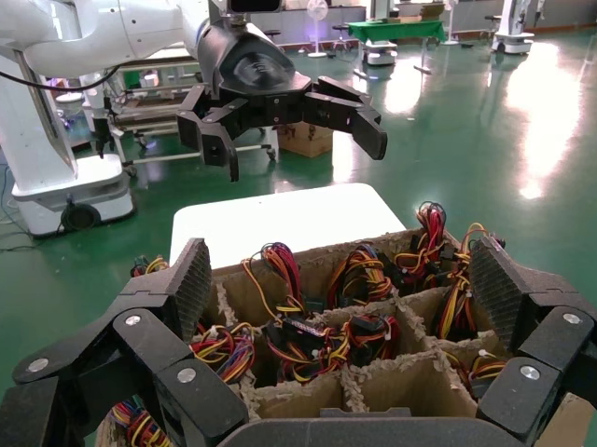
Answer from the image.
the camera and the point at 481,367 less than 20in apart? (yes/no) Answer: Yes
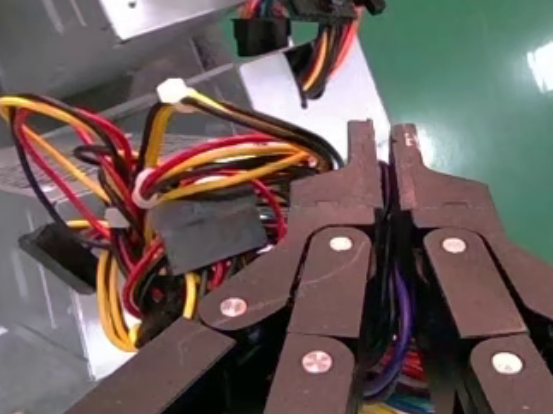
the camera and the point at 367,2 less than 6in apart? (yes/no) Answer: No
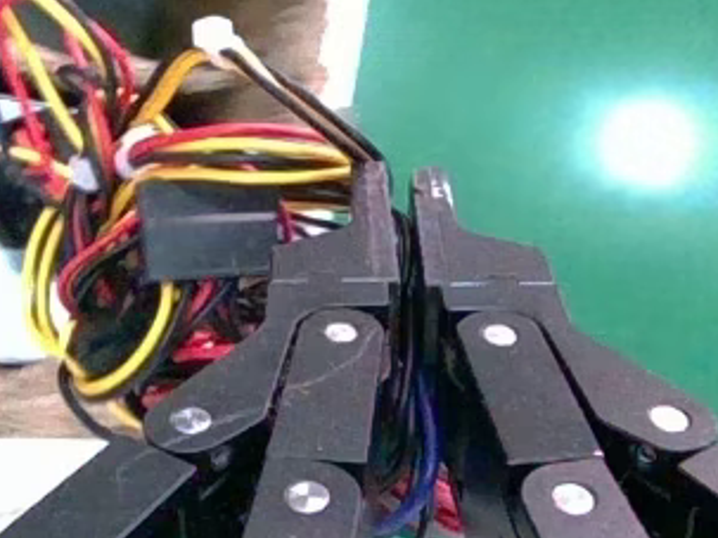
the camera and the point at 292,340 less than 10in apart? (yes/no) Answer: Yes
